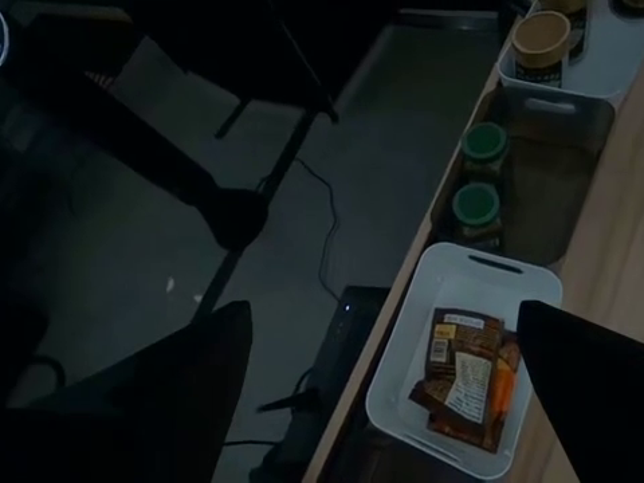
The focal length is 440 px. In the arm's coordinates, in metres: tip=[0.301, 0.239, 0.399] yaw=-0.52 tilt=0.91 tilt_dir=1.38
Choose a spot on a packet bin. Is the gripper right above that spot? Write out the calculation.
Packet bin: at (463, 376)
Going straight down, the gripper lands at: (514, 435)
Gap right in the image ≈ -0.041 m
Gap up in the image ≈ 0.058 m
Image right, in the arm's axes = (cos(yaw), sin(yaw)) = (cos(-0.52), sin(-0.52)) = (0.868, -0.497)
Image up, in the arm's axes = (-sin(yaw), cos(yaw)) = (0.497, 0.868)
Move = gap right × image right + gap up × image up = -0.041 × (0.868, -0.497) + 0.058 × (0.497, 0.868) = (-0.007, 0.071) m
Target = tip + move = (0.301, 0.239) + (-0.007, 0.071) = (0.294, 0.310) m
Length of the move = √((-0.007)² + 0.071²) = 0.071 m
Lined up (within 0.02 m)? 0.071 ≥ 0.02, so no
